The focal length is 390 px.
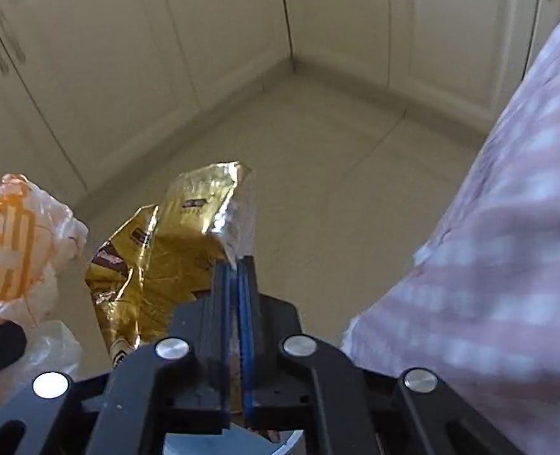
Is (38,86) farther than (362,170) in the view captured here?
No

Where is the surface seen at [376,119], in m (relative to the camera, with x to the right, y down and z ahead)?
(0.318, -0.338, 1.195)

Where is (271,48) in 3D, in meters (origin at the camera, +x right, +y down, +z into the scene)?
(-0.020, -0.619, 1.252)

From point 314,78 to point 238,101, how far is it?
0.305 m

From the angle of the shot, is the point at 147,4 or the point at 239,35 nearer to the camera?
the point at 147,4

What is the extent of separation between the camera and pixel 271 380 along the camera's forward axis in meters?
0.079

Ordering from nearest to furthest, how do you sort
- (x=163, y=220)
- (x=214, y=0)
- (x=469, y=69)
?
1. (x=163, y=220)
2. (x=469, y=69)
3. (x=214, y=0)

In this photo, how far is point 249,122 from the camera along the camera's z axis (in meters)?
1.255

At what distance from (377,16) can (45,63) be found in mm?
910

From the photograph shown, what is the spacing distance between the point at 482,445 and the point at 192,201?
0.125 meters

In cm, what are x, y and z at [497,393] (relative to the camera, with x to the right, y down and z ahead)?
(10.3, 8.0, 15.0)

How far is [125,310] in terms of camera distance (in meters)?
0.143

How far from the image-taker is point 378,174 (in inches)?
41.93

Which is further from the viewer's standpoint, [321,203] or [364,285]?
[321,203]

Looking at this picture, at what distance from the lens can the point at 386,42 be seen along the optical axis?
1035mm

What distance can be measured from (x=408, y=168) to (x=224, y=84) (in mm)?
639

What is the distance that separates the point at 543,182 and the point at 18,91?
957 millimetres

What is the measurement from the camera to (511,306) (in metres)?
0.143

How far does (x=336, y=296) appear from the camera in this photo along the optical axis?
873 mm

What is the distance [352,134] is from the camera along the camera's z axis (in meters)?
1.168

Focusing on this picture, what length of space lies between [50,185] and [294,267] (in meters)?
0.680

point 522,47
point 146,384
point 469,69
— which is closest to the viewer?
point 146,384

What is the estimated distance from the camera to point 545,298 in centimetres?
12.2
